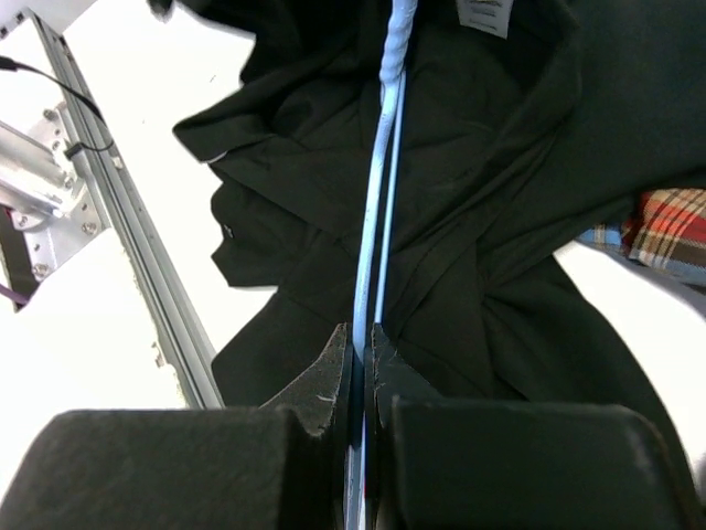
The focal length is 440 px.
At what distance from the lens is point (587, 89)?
220 mm

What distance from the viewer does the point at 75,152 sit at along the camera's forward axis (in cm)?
42.5

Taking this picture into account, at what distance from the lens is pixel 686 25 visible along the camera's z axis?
8.51 inches

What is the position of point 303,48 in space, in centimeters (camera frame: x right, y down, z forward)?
(-3.5, -14.2, 27.8)

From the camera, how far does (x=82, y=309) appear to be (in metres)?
0.36

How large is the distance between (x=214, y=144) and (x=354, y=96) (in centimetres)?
9.8

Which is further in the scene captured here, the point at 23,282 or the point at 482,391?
the point at 23,282

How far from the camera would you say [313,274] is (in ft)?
0.78

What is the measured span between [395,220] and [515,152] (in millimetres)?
70

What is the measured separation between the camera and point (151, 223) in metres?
0.37

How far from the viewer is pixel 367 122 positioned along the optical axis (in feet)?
0.88

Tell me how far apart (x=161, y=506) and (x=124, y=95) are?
514 mm

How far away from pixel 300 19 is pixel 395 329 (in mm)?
193

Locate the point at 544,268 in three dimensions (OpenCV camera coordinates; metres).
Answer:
(0.100, 0.001, 0.232)

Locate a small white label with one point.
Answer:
(485, 14)

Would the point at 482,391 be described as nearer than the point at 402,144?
Yes

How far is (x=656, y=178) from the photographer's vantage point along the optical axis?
209 millimetres

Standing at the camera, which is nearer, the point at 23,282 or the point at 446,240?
the point at 446,240
